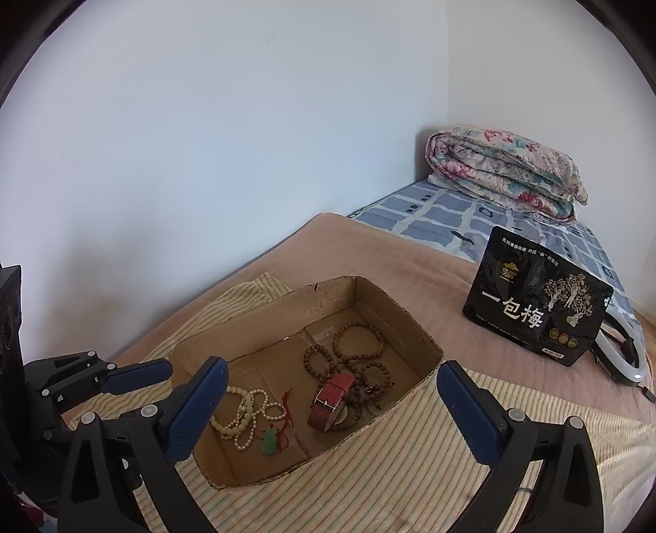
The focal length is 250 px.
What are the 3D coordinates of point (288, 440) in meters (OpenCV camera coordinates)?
(-0.042, 0.158, 0.221)

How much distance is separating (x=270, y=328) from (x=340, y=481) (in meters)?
0.200

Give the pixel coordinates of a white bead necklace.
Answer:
[242,417]

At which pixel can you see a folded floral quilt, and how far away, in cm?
(504, 168), 75.6 cm

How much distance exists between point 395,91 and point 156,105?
0.740 m

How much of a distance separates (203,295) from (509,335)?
1.679 feet

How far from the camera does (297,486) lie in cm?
18.6

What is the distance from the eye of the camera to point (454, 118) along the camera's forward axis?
3.604ft

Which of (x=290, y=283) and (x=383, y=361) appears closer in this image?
(x=383, y=361)

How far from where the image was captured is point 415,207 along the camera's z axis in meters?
0.772

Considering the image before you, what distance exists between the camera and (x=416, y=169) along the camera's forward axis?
1005 mm

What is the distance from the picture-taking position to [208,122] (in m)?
0.300

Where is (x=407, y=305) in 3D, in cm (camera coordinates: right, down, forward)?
(12.4, 3.2, 38.8)

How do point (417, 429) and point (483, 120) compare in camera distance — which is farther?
point (483, 120)

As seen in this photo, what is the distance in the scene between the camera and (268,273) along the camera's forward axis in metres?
0.449

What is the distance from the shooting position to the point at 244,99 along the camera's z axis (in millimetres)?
323

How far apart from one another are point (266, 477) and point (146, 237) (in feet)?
1.169

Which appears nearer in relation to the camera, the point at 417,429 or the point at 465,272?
the point at 417,429

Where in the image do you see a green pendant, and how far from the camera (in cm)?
(269, 442), 21.4 cm

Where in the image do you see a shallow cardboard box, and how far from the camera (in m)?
(393, 323), 0.306 m

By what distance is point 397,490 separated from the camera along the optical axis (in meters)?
0.178

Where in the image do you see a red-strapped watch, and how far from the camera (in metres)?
[330, 402], 0.206 metres

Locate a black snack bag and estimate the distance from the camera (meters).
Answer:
[537, 299], 0.274 meters
